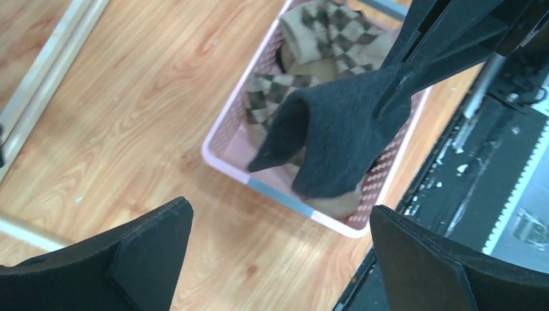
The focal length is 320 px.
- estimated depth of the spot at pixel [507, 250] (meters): 0.433
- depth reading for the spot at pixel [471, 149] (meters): 0.466
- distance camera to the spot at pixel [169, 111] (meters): 0.454
